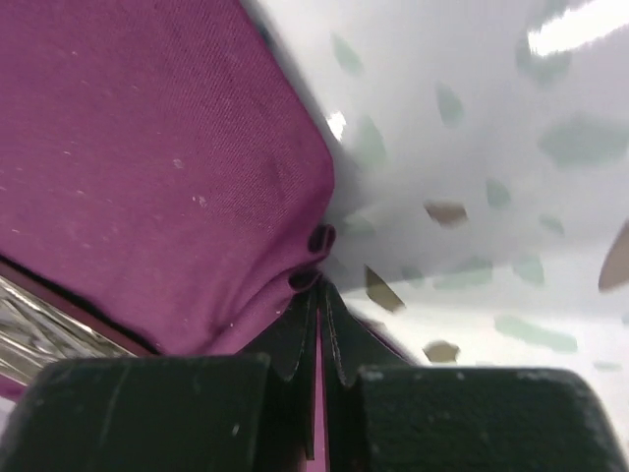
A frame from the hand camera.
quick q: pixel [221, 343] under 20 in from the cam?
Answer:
yes
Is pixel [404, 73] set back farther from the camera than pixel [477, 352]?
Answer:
no
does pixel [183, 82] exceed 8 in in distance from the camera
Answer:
no
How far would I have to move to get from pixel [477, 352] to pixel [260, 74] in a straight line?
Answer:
Somewhere around 5 in.
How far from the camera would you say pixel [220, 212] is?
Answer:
Its depth is about 5 in.
